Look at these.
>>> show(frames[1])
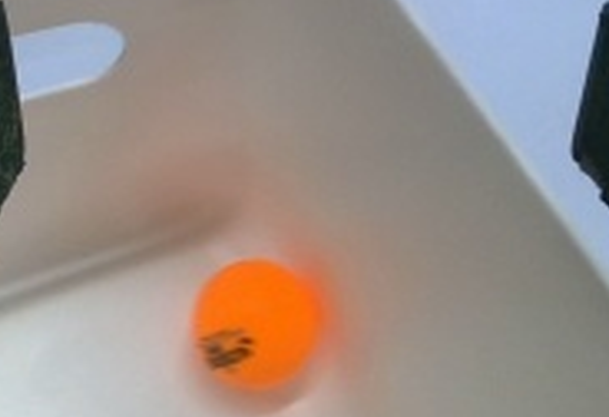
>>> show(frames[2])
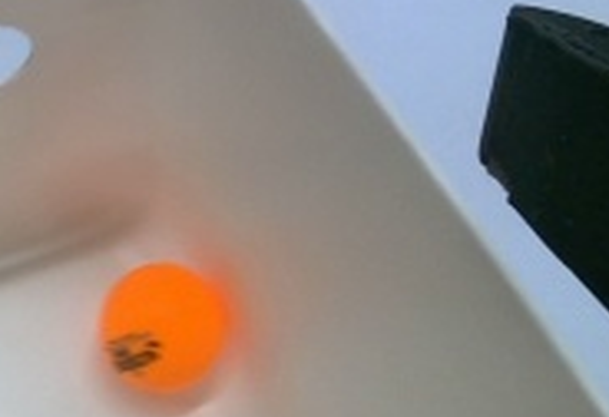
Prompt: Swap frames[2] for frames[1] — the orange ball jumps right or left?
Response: right

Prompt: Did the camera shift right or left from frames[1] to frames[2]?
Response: right

